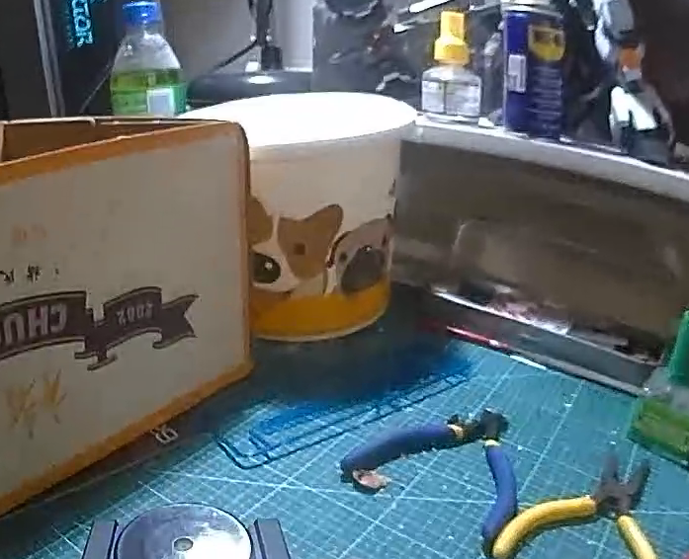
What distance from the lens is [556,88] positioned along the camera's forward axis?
15.57 inches

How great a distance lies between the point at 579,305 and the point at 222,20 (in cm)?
49.5

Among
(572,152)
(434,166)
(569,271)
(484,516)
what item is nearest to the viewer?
(484,516)

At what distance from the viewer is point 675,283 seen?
0.44 meters

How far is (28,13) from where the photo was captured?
536mm

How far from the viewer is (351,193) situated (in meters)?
0.37

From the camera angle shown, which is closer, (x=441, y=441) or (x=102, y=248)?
(x=102, y=248)

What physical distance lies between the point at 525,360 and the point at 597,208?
166 mm

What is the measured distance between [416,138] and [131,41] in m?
0.23

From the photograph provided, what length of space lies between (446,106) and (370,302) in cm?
15.7

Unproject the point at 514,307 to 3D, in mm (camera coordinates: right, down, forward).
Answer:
(132, 18, 461)

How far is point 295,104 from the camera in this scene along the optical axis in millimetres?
447

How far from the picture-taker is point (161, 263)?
0.939ft

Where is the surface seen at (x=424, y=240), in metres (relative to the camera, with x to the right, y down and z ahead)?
(0.073, -0.036, 0.548)

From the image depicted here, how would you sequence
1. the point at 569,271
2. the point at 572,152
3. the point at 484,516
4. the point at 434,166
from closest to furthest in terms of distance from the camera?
the point at 484,516 < the point at 572,152 < the point at 569,271 < the point at 434,166

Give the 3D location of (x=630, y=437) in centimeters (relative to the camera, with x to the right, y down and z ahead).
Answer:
(17.4, 8.2, 32.7)

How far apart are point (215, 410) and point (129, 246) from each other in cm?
11.1

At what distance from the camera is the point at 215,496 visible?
26.2cm

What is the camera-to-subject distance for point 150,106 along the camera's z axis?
0.45 meters

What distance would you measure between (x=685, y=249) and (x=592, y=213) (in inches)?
3.36

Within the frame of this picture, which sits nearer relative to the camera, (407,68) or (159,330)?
(159,330)

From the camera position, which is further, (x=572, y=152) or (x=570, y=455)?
(x=572, y=152)

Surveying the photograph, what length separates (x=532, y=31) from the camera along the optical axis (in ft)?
1.25
